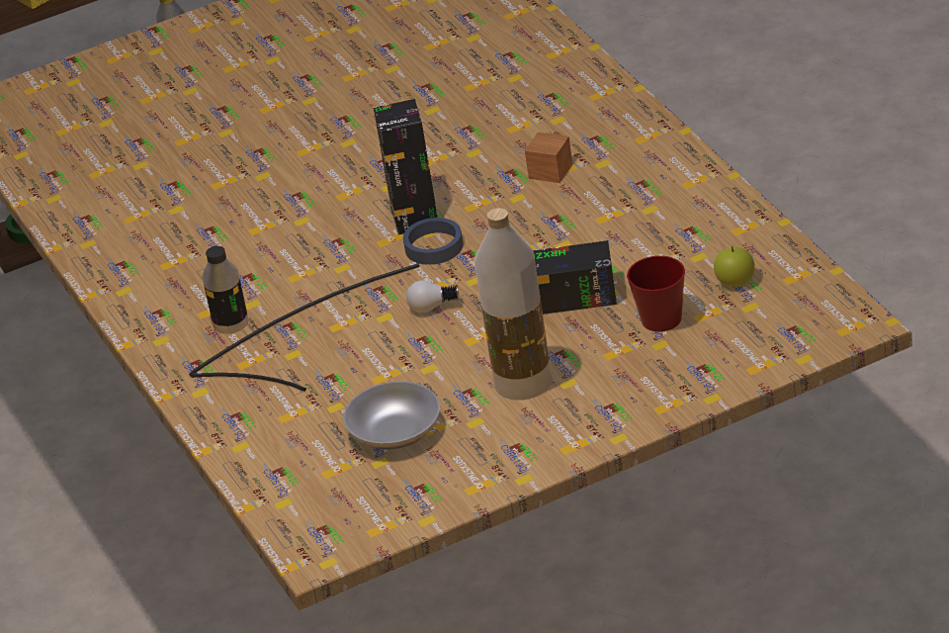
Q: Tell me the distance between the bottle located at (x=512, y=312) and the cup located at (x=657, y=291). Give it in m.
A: Roughly 0.25 m in a straight line.
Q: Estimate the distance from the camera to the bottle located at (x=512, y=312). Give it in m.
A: Roughly 4.94 m from the viewpoint.
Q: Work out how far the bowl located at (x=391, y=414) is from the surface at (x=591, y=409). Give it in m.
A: They're about 0.30 m apart.
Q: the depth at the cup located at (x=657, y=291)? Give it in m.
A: Roughly 5.06 m from the viewpoint.
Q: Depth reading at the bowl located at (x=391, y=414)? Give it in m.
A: 5.04 m from the camera.
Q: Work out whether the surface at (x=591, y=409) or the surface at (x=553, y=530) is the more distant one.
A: The surface at (x=553, y=530) is the more distant one.
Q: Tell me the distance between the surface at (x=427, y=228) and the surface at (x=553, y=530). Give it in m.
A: 0.70 m
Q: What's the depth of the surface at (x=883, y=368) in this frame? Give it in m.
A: Approximately 6.07 m.
